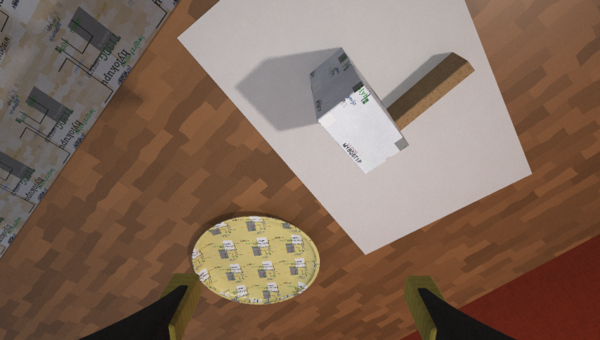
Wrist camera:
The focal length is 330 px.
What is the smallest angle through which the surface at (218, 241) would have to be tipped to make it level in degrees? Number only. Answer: 0
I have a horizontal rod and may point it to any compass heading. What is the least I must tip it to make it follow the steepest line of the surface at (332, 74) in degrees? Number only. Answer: 90
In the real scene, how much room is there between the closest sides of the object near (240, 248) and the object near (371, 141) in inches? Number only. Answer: 6.6
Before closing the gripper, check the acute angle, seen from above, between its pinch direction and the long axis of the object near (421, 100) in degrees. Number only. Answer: 46
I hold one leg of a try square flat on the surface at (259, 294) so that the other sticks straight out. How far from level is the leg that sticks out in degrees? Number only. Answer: 66
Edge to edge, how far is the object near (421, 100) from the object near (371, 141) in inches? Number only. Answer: 0.9
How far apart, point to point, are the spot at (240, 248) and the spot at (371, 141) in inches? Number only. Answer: 12.1
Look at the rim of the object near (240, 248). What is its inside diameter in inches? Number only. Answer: 7.2
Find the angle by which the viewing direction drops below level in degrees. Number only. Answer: 57
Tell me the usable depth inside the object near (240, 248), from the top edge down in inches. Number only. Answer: 0.5
